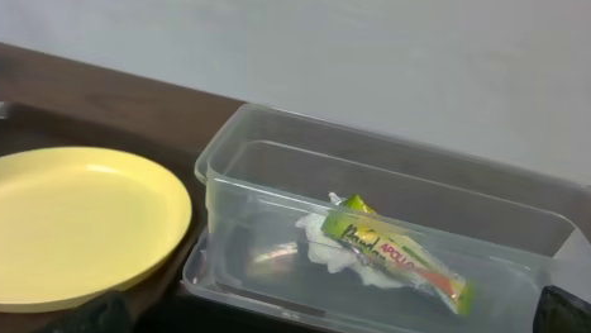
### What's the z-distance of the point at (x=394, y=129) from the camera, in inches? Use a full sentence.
The depth of the point at (x=394, y=129) is 23.9 in.

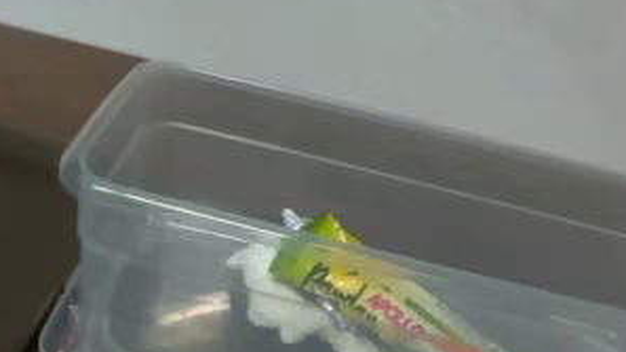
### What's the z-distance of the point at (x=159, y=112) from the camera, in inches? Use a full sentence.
The depth of the point at (x=159, y=112) is 13.7 in.

